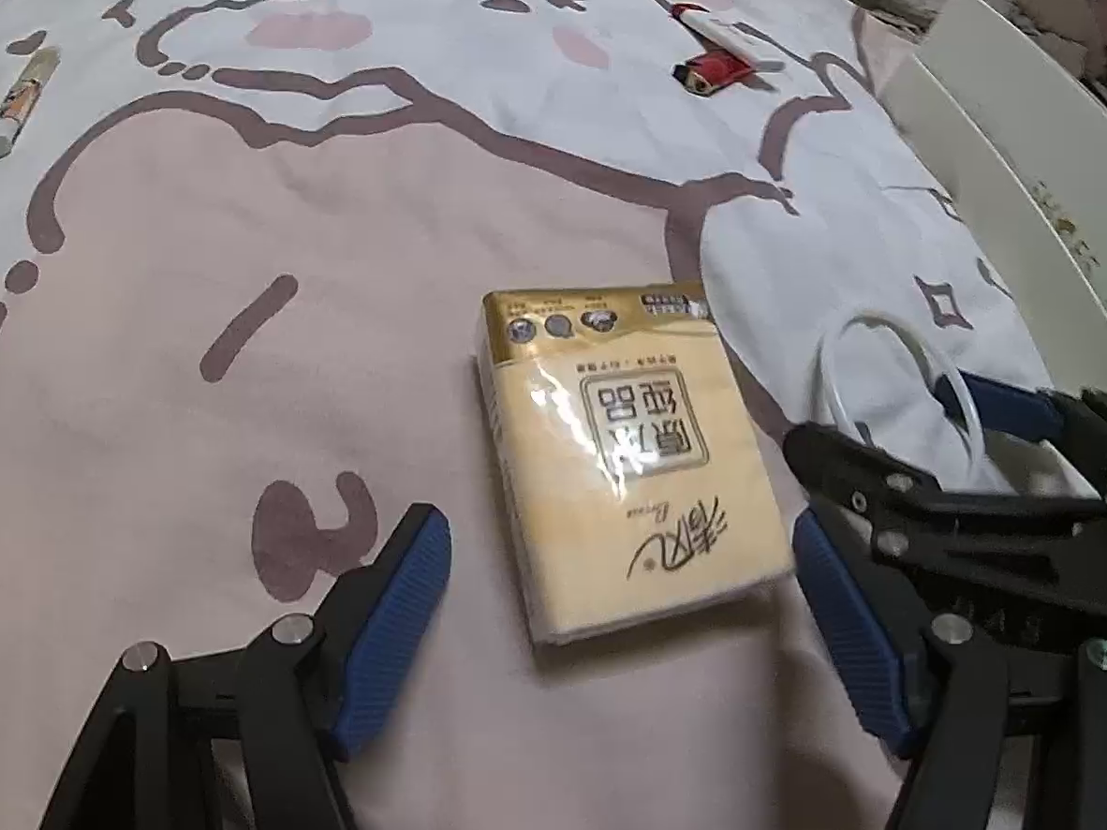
> how wide would u say the tissue pack located at (628, 461) is
5.3 cm
> depth of the bedspread located at (155, 330)
10.8 cm
